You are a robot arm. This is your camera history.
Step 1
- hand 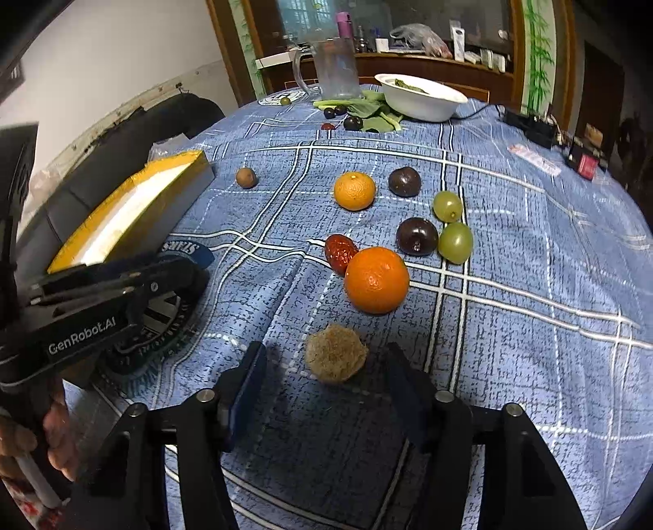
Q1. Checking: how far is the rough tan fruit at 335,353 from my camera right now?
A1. 115 mm

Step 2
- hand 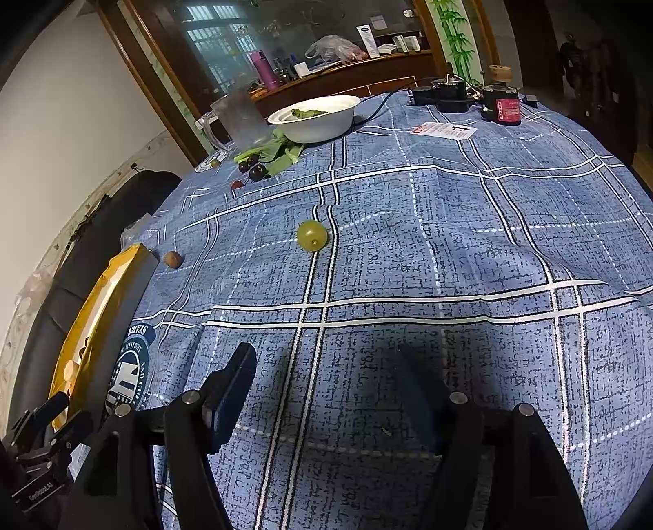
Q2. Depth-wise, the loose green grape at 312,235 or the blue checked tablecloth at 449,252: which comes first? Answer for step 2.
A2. The blue checked tablecloth

